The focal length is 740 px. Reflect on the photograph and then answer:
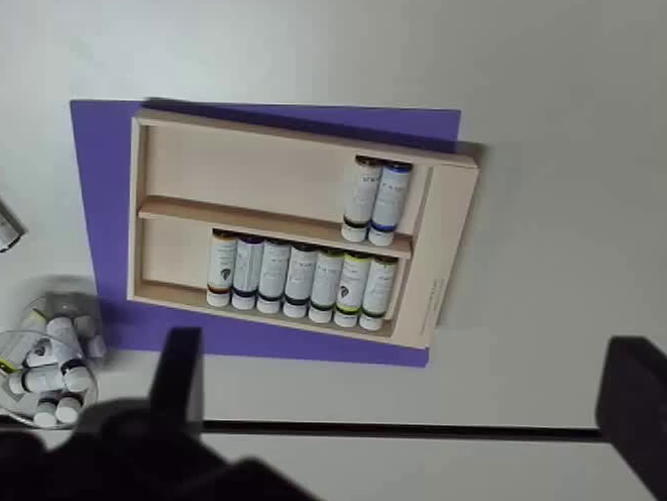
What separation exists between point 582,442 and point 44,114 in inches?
24.74

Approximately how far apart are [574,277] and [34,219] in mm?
502

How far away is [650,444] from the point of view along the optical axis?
145 millimetres

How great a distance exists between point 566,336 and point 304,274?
0.27m

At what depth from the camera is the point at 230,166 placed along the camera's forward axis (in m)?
0.64

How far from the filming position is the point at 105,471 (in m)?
0.11

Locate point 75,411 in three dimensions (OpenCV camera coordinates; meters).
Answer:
(-0.256, 0.160, 0.709)

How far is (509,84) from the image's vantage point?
614mm

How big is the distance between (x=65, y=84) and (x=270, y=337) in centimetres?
30.5

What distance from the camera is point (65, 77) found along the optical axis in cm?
60.7

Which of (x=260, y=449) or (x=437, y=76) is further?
(x=260, y=449)

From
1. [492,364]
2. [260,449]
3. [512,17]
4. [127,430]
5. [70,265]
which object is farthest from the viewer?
[260,449]

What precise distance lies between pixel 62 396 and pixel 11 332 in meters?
0.09

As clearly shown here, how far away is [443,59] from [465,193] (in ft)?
0.36

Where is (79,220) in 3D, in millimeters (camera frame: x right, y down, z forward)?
(-237, -28, 671)

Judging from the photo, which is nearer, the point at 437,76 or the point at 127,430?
the point at 127,430

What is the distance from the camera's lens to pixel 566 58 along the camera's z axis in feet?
1.99

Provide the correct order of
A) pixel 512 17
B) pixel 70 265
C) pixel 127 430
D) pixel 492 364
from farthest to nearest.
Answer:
pixel 492 364 > pixel 70 265 > pixel 512 17 > pixel 127 430

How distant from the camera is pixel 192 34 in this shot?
591mm

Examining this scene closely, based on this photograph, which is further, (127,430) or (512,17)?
(512,17)

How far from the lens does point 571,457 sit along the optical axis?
81.1cm

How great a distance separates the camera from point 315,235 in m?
0.65

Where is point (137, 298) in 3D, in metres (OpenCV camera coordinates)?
(-0.183, 0.045, 0.677)
